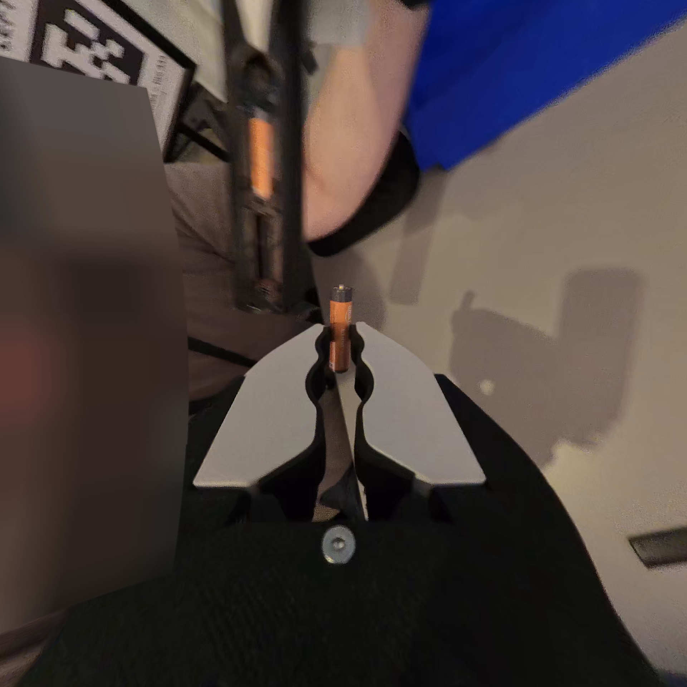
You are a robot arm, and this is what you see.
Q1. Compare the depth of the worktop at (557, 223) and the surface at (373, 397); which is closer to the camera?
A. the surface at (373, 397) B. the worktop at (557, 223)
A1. A

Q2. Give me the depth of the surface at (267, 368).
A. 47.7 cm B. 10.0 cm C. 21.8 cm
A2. B

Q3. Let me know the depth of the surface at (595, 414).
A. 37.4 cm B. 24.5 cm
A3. B

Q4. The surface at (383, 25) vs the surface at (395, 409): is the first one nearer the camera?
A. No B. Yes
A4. A

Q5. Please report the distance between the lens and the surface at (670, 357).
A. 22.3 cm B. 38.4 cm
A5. A

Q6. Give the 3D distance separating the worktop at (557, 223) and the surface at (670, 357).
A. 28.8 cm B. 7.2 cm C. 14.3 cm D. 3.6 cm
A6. C

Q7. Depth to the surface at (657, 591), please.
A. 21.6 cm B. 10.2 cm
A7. A

